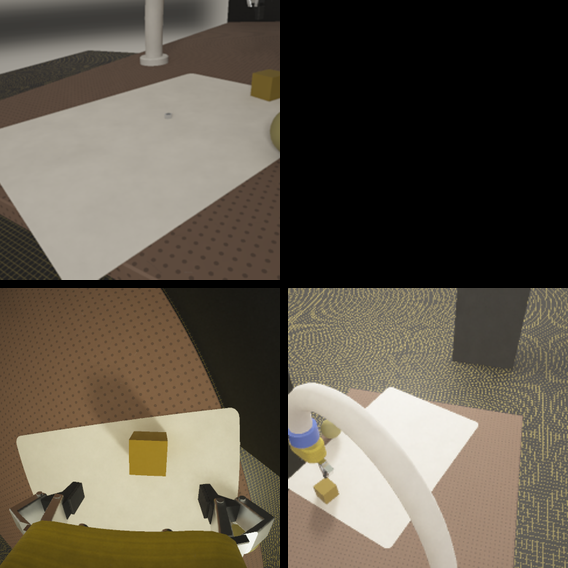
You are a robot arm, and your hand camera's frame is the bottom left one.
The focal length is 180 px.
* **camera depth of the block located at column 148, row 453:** 219 mm.
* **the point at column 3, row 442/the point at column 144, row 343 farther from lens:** The point at column 3, row 442.
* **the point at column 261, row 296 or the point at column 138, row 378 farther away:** The point at column 261, row 296.
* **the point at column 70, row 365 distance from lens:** 253 mm.
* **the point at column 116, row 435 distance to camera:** 267 mm.
